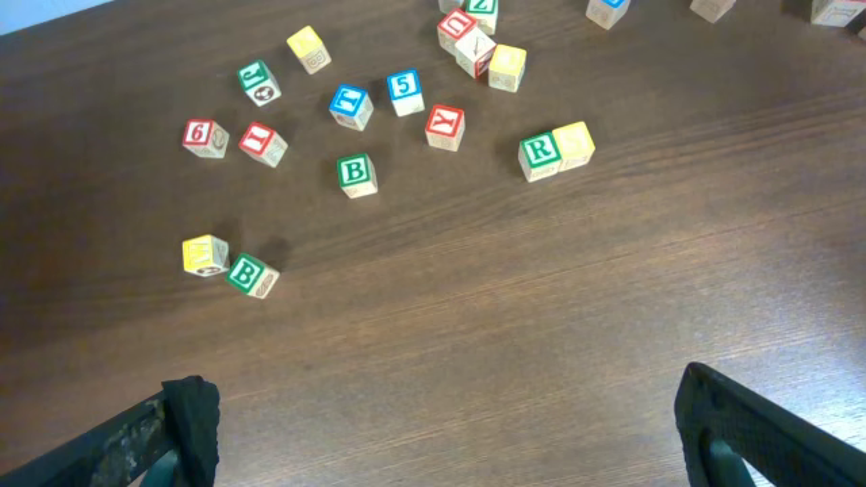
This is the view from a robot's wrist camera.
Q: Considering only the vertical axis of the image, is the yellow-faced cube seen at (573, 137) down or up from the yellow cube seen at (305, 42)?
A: Down.
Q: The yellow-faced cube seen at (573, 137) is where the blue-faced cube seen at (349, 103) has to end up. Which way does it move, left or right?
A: Right.
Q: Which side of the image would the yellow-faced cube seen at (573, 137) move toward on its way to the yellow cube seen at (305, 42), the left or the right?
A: Left.
